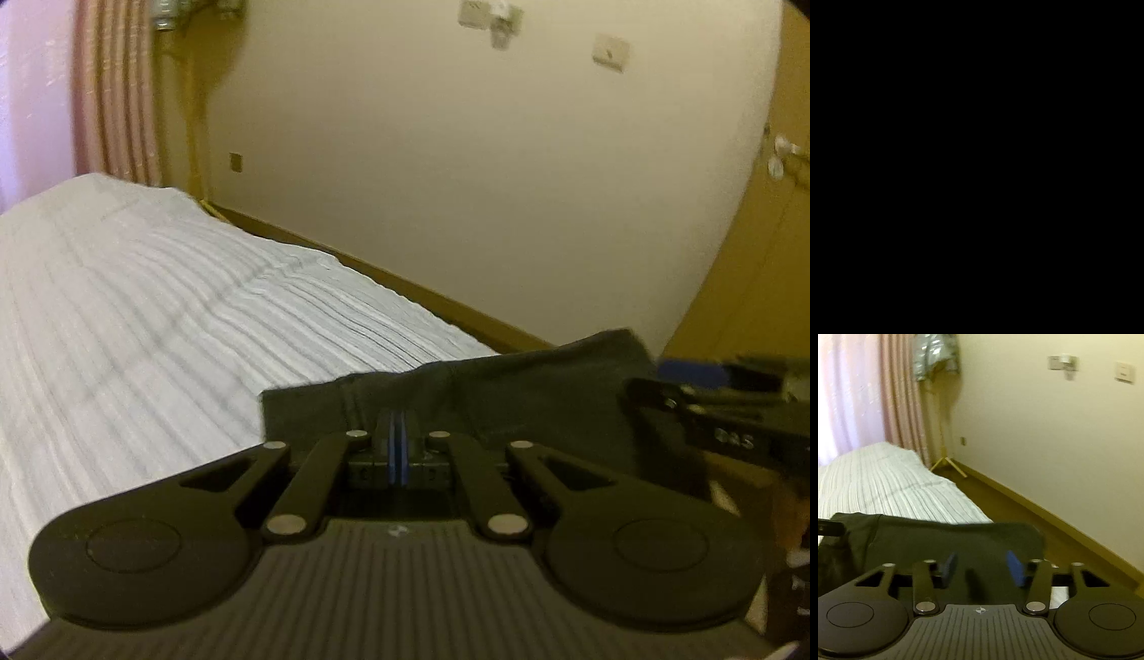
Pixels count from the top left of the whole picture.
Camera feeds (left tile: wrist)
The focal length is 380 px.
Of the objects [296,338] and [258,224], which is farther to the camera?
[258,224]

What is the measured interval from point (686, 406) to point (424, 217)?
111.1 cm

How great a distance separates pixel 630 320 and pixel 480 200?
601 mm

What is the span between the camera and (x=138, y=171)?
3.800ft

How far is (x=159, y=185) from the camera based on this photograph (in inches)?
50.49

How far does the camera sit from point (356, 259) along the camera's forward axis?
1.416 metres

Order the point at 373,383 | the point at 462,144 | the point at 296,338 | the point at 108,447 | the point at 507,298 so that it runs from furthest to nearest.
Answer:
the point at 507,298
the point at 462,144
the point at 296,338
the point at 108,447
the point at 373,383

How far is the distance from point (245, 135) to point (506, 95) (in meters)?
1.033

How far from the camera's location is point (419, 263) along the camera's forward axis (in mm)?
1299

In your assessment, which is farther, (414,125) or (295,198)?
(295,198)

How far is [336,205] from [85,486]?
1.257 meters

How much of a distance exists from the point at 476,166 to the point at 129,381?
3.377 feet

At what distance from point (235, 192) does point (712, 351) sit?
1.876 meters

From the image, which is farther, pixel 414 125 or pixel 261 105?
pixel 261 105

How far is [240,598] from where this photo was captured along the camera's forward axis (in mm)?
42

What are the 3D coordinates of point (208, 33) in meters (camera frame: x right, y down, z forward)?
(-0.765, -1.211, 1.056)

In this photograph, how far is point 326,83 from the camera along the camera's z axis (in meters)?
1.079

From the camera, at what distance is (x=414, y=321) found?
0.422 metres

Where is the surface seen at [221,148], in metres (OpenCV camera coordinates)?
(-0.770, -0.802, 1.412)

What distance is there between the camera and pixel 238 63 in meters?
1.158

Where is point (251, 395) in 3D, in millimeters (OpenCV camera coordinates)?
(-126, 55, 309)

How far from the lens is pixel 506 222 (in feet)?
3.540

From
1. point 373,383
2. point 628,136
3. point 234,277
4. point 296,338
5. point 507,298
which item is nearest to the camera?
point 373,383
